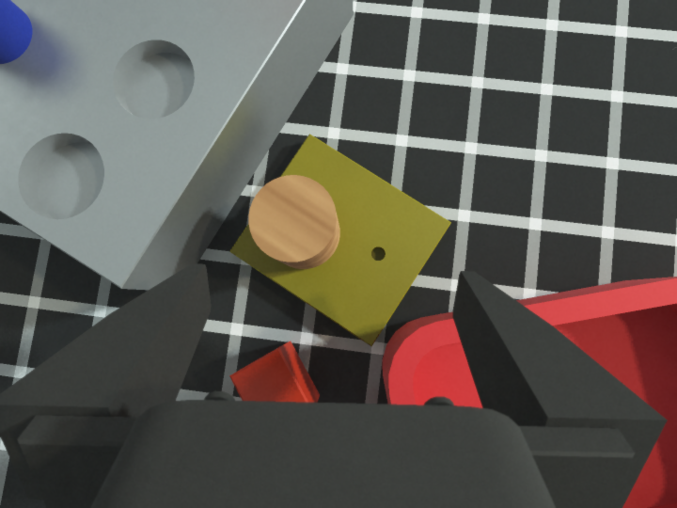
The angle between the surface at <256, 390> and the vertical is 90 deg.
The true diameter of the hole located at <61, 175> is 3cm.
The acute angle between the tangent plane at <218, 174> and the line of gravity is 0 deg.
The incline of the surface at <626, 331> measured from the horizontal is 0 deg.
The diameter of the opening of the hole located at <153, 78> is 3cm.
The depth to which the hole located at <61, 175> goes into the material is 1cm.
